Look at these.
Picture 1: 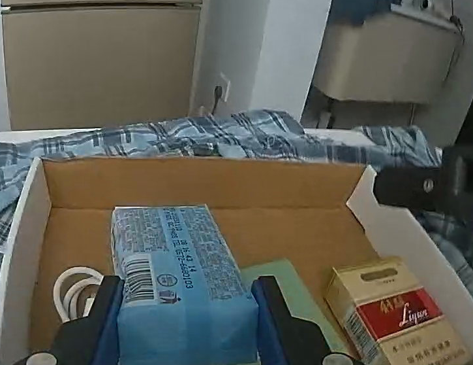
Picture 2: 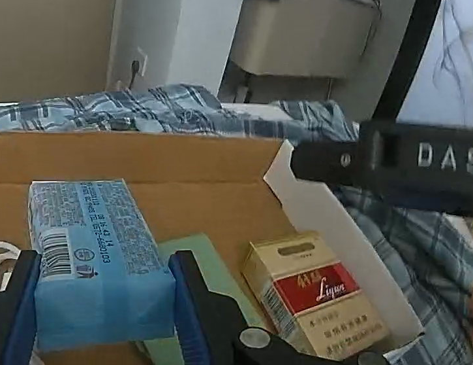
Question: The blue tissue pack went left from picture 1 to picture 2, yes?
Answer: yes

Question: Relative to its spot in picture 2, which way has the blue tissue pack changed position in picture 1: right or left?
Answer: right

